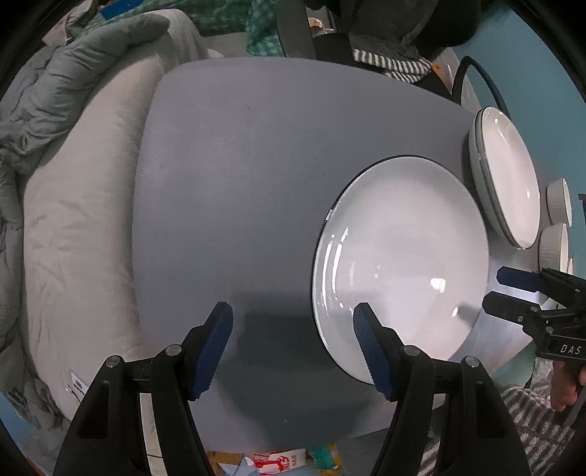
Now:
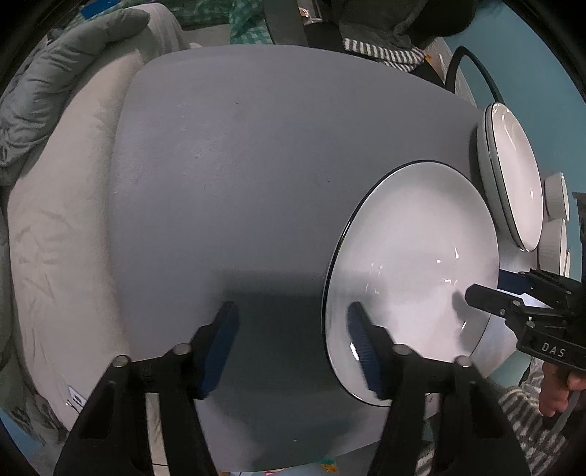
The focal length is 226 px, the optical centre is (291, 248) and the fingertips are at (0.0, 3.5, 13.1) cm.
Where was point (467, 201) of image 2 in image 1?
[452, 196]
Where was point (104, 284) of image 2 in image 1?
[116, 273]
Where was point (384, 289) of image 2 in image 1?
[371, 274]
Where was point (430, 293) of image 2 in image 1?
[417, 281]
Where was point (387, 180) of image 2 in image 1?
[369, 172]
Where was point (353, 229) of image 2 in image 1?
[337, 216]
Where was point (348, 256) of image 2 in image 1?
[335, 240]
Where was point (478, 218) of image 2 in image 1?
[464, 213]
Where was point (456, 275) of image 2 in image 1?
[443, 267]
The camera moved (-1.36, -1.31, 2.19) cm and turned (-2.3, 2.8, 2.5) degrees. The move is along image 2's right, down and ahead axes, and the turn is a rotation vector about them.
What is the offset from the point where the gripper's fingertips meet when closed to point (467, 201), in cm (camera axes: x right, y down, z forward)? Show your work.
Match in image 1: (452, 196)
Lens distortion: too large to triangulate
Estimated depth ≈ 12.9 cm
Right of the camera ≈ 13.2 cm
Down from the camera ≈ -3.5 cm
Offset = (right, down, depth) − fingertips = (13.2, -3.5, 12.9) − (0.0, 3.5, 13.1) = (13.2, -7.0, -0.2) cm
Would the fingertips close on that exact spot? no
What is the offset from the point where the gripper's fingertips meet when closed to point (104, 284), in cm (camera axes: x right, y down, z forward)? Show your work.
Match in image 1: (116, 273)
Lens distortion: too large to triangulate
Estimated depth ≈ 11.1 cm
Right of the camera ≈ -12.6 cm
Down from the camera ≈ 2.4 cm
Offset = (right, down, depth) − fingertips = (-12.6, 2.4, 11.1) − (0.0, 3.5, 13.1) = (-12.6, -1.1, -2.0) cm
Would the fingertips close on that exact spot? no
